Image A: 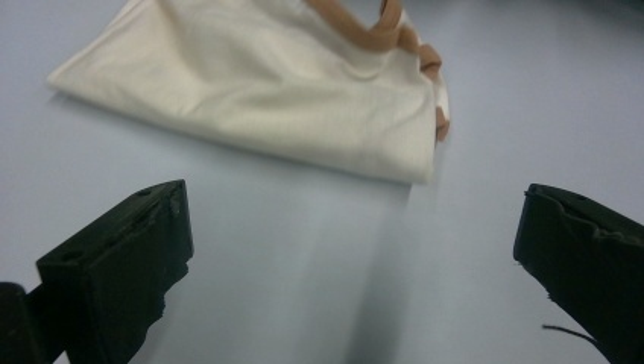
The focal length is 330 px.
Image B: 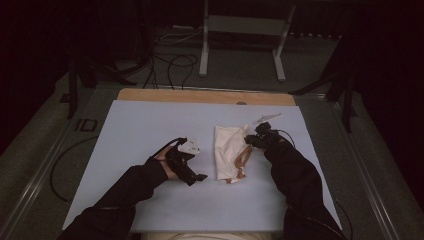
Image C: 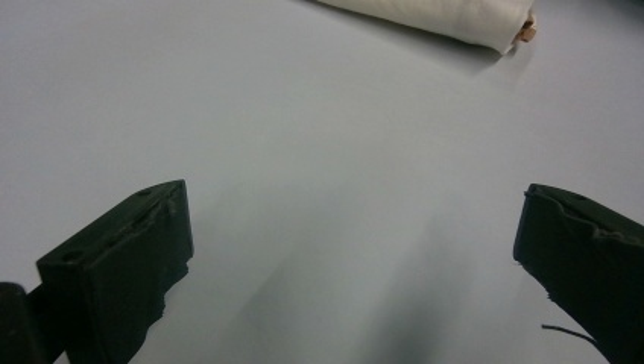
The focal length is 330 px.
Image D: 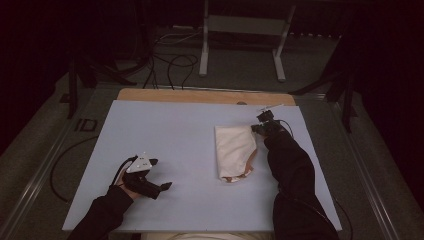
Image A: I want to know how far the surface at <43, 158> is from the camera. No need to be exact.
Looks like 7 inches.

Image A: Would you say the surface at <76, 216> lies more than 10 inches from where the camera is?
No

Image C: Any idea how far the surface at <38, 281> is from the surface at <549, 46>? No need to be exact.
~12 inches

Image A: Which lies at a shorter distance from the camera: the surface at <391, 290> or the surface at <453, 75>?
Looks like the surface at <391, 290>.

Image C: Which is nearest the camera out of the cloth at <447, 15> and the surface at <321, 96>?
That's the surface at <321, 96>.

